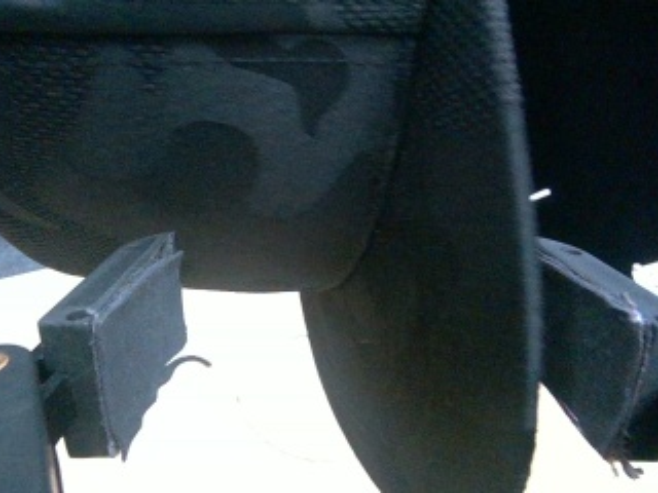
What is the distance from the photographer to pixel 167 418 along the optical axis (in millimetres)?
345

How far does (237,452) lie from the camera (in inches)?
12.95

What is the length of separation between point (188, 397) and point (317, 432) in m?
0.110

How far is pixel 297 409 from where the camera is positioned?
0.368m

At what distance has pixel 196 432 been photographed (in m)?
0.338

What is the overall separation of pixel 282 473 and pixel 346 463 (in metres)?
0.049

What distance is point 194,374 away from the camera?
383 mm

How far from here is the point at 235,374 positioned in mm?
390

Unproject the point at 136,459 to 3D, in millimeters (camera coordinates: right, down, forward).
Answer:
(-139, 154, 313)

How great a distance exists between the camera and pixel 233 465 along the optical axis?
32.1 cm

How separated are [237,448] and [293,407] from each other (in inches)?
2.24

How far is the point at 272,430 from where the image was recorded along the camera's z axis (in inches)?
13.75

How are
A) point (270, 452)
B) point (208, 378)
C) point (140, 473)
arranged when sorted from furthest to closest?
point (208, 378) > point (270, 452) > point (140, 473)

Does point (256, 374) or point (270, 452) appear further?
point (256, 374)

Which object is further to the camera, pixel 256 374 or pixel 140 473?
pixel 256 374

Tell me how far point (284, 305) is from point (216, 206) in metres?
0.387

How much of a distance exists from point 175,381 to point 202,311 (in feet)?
0.299

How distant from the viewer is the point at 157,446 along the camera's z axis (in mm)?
323

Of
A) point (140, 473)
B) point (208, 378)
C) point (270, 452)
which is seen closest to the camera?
point (140, 473)

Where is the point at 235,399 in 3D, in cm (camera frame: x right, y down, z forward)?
(-7.9, 12.8, 36.8)

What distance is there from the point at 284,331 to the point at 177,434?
0.143m

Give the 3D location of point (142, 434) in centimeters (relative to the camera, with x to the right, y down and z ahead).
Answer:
(-14.1, 14.3, 32.9)

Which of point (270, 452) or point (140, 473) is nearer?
point (140, 473)
